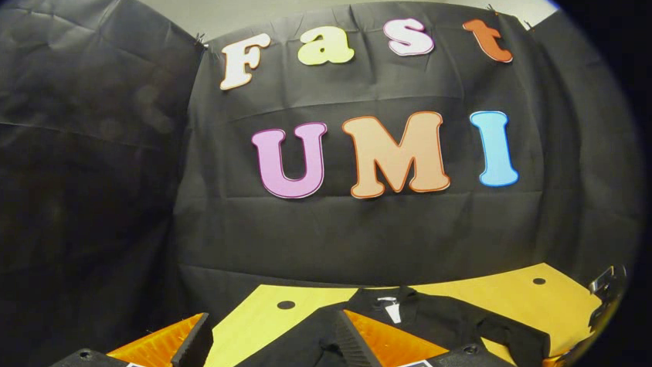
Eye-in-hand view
Prompt: Compare the depth of the surface at <222, 334> and the surface at <175, 185>; which is closer to the camera?
Response: The surface at <222, 334>

Prompt: Do you think the surface at <125, 35> or the surface at <244, 26> is closer to the camera?
Response: The surface at <125, 35>

Prompt: Distance of the surface at <205, 161> from the lens? In meters, please. A rough figure will do.
Response: 0.99 m

Prompt: In this picture, how far from the camera is the surface at <193, 282>? In meters, please. A rough figure will do.
Response: 0.86 m

Prompt: Give an estimate of the distance between the surface at <205, 161> and the surface at <193, 282>. In meters, please. A rough figure will do.
Response: 0.62 m

